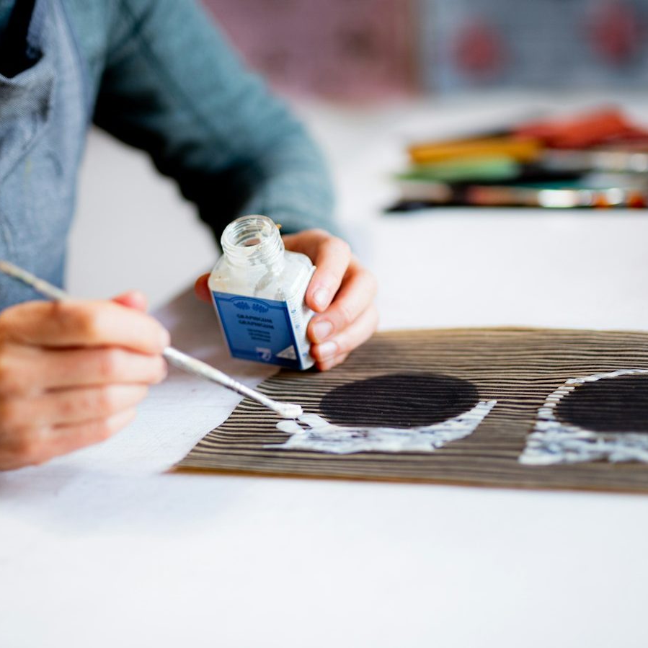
Need depth of the paintbrush at (169, 352) from the camera. Measure in centimeters. Roughly is fine.
=> 59
Roughly how long would you say the glass ink bottle is? Measure in centimeters. Roughly is fine.
=> 8
Determine the physical width of the glass ink bottle. Measure in centimeters. Roughly is fine.
=> 5
